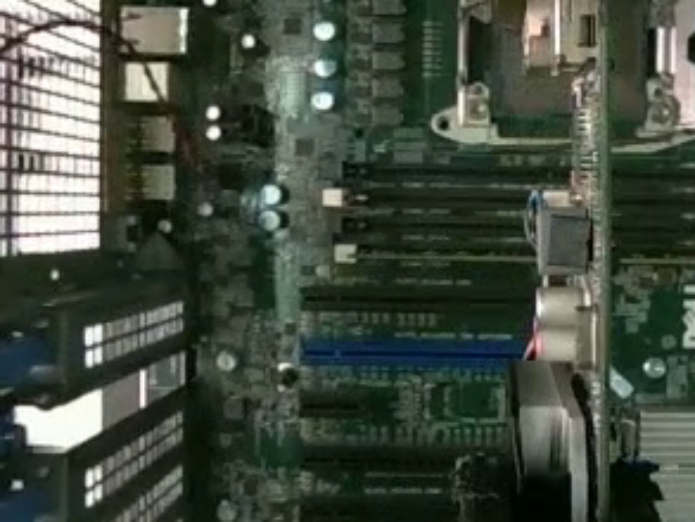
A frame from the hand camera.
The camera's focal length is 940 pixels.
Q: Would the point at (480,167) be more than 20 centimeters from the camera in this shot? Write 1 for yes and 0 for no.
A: 1
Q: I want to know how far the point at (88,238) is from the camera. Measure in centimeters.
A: I'd estimate 33 centimeters.
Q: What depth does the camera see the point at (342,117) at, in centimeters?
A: 36 centimeters.
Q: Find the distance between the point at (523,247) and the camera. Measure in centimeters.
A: That's 35 centimeters.
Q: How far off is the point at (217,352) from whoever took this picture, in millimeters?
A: Estimated at 375 millimeters.
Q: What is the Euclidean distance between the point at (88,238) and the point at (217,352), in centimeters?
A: The distance is about 7 centimeters.
